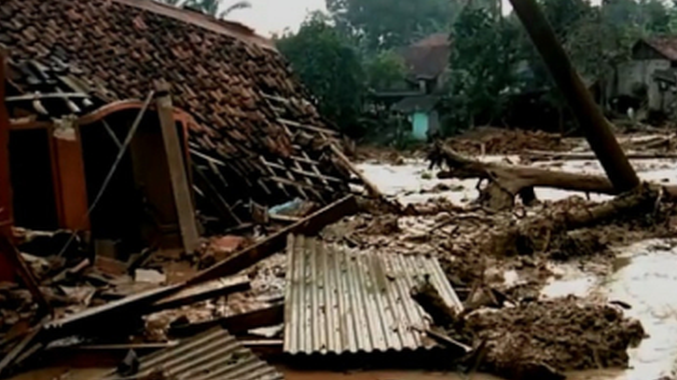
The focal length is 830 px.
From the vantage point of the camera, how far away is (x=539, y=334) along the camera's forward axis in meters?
5.00

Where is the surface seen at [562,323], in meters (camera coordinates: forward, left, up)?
(5.21, -1.39, -0.83)

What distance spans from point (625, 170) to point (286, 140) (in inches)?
204

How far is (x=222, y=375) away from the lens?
4.36m

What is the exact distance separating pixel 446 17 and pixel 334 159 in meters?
49.9

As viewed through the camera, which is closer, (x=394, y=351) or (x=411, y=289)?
(x=394, y=351)

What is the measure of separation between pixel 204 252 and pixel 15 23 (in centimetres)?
379

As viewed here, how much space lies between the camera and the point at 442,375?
15.0 ft

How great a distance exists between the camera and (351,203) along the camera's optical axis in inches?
330

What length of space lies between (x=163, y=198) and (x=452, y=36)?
25.3 metres

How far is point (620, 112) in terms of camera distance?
3586cm

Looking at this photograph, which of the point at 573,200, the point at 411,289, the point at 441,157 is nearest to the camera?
the point at 411,289

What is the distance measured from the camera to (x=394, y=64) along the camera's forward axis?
1557 inches

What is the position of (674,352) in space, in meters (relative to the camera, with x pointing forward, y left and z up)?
(4.91, -1.96, -0.96)

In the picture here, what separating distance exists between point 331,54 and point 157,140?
2237 centimetres

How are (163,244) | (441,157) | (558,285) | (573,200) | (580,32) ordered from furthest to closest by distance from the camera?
(580,32) → (441,157) → (573,200) → (163,244) → (558,285)

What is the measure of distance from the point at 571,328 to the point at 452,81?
29871 mm

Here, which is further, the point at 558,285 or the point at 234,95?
the point at 234,95

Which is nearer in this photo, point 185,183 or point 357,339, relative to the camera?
point 357,339

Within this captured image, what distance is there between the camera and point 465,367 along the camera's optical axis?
4633mm

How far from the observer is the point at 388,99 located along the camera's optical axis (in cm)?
3950

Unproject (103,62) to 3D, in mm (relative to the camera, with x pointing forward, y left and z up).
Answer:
(10331, 2921, 1585)

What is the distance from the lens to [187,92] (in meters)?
11.9
